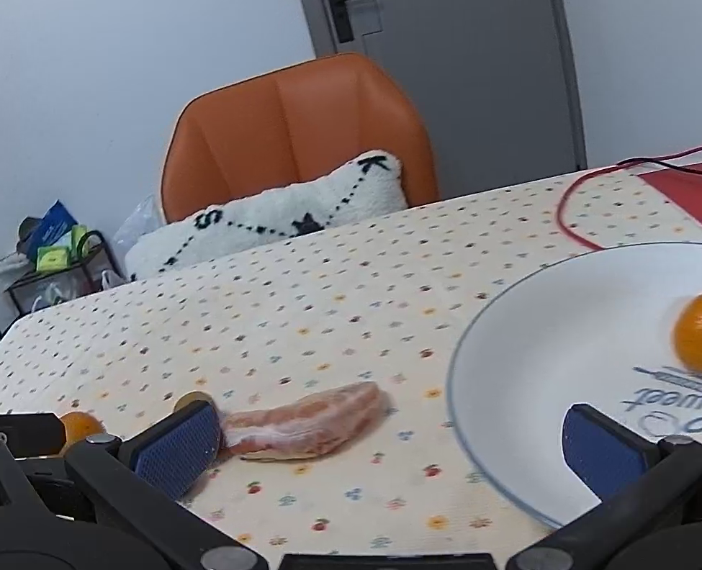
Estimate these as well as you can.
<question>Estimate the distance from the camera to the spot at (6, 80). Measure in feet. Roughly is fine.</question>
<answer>The spot at (6, 80) appears at a camera distance of 6 feet.</answer>
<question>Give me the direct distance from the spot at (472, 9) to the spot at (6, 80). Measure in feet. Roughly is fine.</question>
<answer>The distance from the spot at (472, 9) to the spot at (6, 80) is 6 feet.</answer>
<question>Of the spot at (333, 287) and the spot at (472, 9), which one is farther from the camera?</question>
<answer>Between the spot at (472, 9) and the spot at (333, 287), the more distant from the lens is the spot at (472, 9).</answer>
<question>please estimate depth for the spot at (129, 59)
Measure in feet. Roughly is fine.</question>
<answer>The camera is separated from the spot at (129, 59) by 6 feet.</answer>
